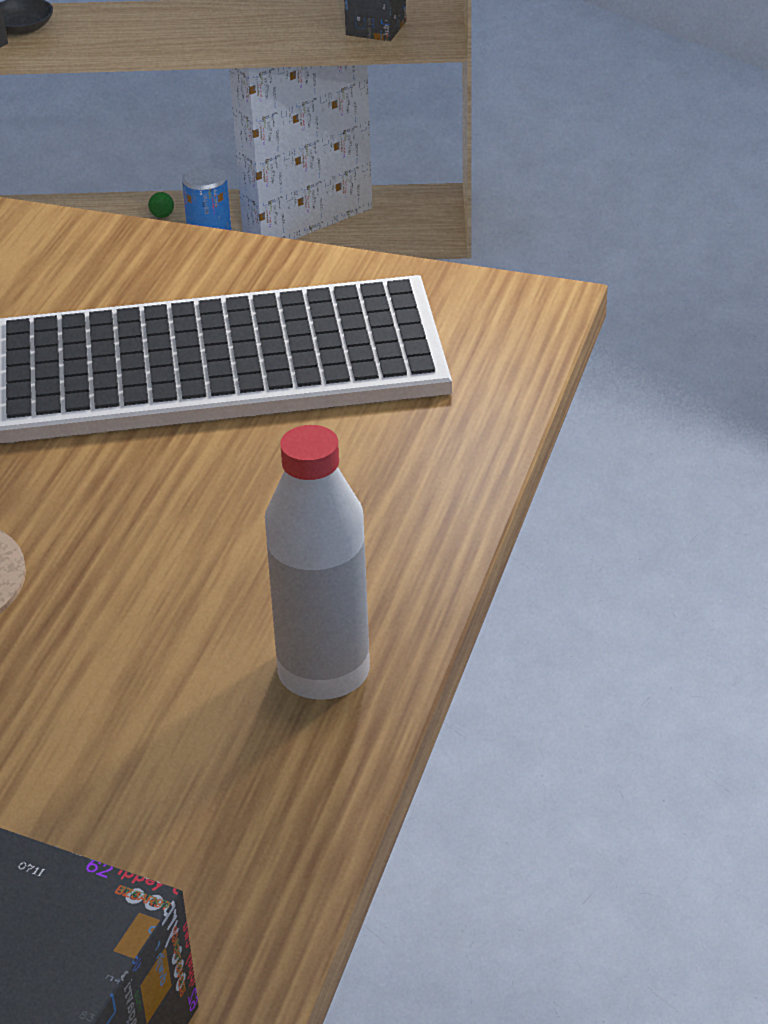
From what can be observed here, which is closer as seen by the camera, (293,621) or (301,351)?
(293,621)

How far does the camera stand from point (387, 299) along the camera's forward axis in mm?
1388

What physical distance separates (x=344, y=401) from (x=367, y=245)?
171.7cm

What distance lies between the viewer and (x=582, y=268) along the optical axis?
2948mm

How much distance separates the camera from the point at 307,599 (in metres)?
1.064

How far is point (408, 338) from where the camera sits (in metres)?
1.351

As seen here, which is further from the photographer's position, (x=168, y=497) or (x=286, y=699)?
(x=168, y=497)

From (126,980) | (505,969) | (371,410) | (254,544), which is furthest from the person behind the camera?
(505,969)

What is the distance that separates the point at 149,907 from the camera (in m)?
0.890

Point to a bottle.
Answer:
[317,569]

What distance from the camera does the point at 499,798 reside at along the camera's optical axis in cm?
214.6

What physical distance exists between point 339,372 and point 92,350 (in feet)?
0.559

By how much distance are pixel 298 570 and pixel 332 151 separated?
2.006 m

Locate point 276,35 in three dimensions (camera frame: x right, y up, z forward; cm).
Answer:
(-15.3, 67.7, 284.1)

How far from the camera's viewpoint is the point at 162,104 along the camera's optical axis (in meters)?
3.375

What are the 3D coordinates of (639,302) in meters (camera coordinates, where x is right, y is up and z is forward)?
(0.367, 0.301, 2.874)

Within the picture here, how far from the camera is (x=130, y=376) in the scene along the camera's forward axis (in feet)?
4.348

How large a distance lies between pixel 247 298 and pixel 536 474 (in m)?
0.255
